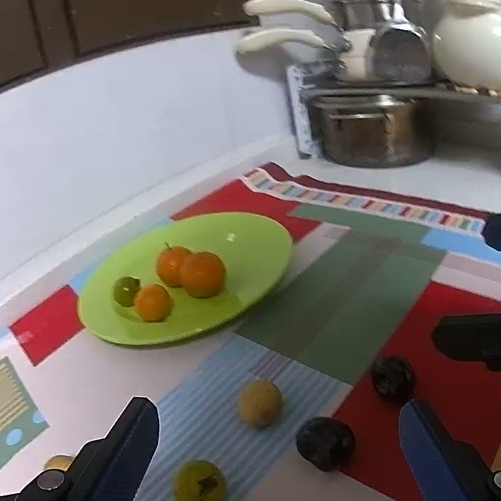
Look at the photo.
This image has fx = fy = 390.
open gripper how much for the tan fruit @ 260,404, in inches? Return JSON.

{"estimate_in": 1.1}

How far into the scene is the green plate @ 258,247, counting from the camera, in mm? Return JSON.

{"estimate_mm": 374}

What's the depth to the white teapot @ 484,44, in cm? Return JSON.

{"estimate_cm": 33.6}

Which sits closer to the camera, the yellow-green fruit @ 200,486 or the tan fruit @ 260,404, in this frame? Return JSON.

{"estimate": "yellow-green fruit"}

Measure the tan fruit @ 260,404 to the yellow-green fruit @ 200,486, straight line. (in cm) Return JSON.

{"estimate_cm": 6.0}

